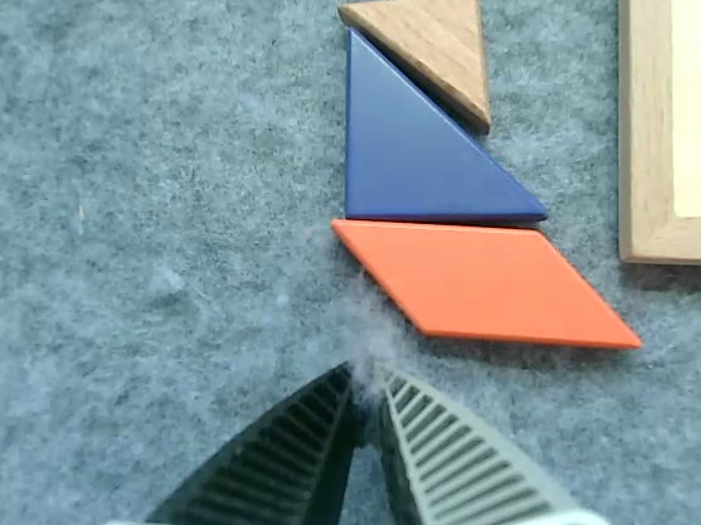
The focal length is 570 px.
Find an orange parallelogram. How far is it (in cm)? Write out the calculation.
Location: (485, 286)
Edge pixels: (483, 338), (490, 228)
Size in pixels = √((490 − 483)² + (338 − 228)²) = 110 px
True size ≈ 2.5 cm
Distance = focal length × true size / size in pixels = 570 × 2.5 / 110 = 13.0 cm
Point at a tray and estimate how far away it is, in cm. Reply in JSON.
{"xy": [646, 115], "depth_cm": 13.0}
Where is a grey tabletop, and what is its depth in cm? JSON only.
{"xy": [151, 228], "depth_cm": 14.1}
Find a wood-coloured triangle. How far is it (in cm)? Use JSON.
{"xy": [434, 40], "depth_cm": 13.3}
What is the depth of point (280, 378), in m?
0.134
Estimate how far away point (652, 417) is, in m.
0.129
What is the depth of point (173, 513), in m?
0.082
